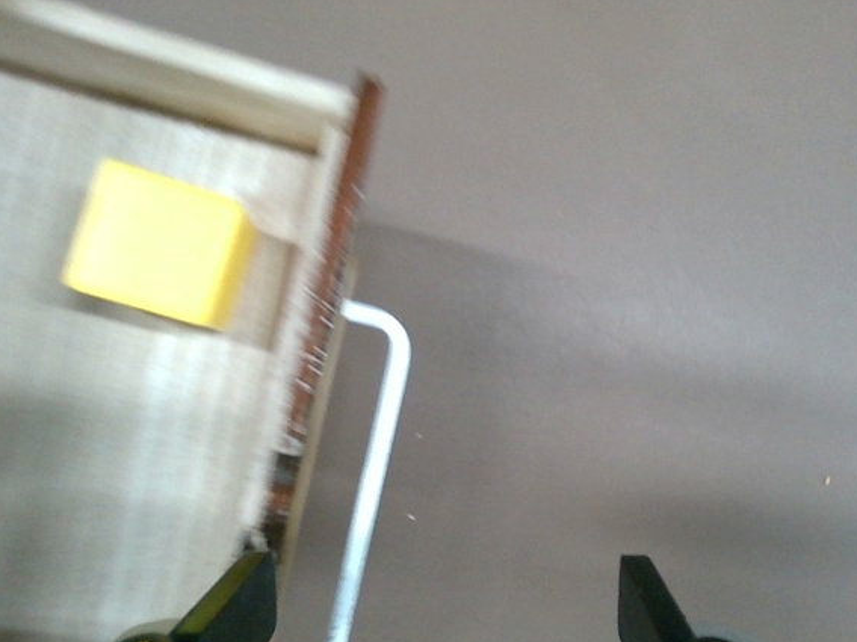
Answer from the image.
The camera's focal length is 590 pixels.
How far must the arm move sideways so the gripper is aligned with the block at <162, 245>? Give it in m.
0.110 m to the left

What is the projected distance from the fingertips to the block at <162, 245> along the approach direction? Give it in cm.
Approx. 6.2 cm

